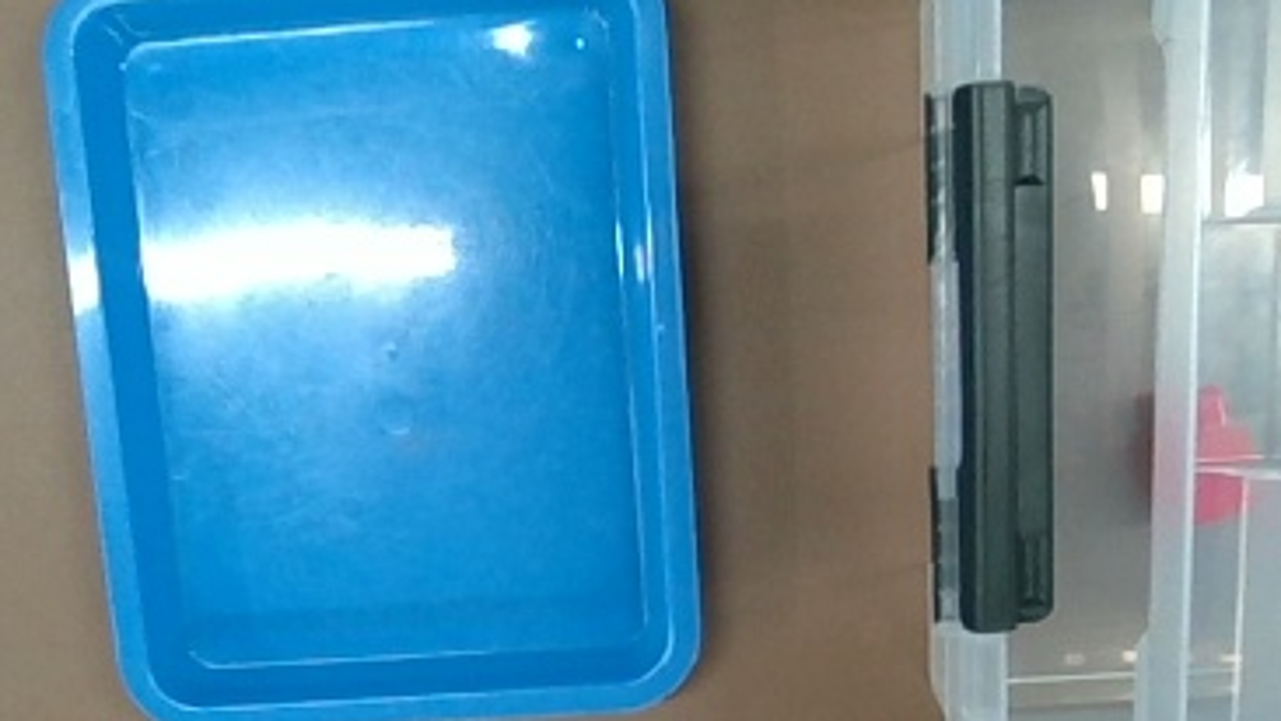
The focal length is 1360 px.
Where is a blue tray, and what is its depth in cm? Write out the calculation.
Position in the image: (369, 183)
Endpoints: (81, 356), (682, 318)
Size in pixels = sqrt((682 - 81)**2 + (356 - 318)**2) = 602 px
True size ~ 26.2 cm
Distance from the camera = focal length * true size / size in pixels = 1360 * 26.2 / 602 = 59.2 cm
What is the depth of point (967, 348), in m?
0.45
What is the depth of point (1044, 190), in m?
0.44
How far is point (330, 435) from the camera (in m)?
0.62
